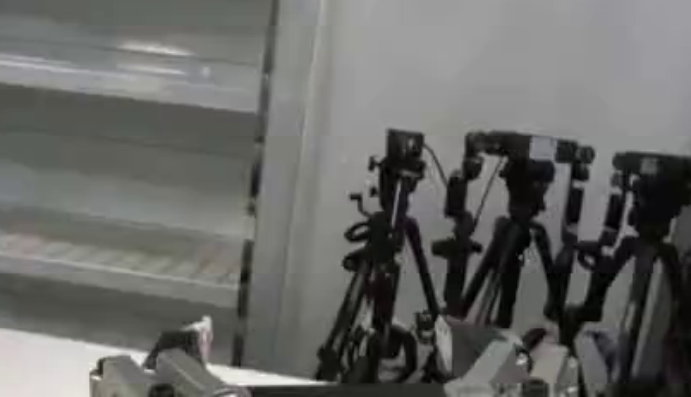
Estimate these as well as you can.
Operator: From this vantage point, how far off is the surface at 255,193 (m)? Just the number.
Robot: 0.93
Operator: what depth is the surface at 208,66 at
I need it in m. Just the number.
Robot: 1.41
Operator: Depth of the surface at 153,134 from the viewer (m)? Just the number.
Robot: 1.40
Operator: Give the depth of the surface at 330,171 relative to the camera. I need it in m. Just the number.
Robot: 1.54
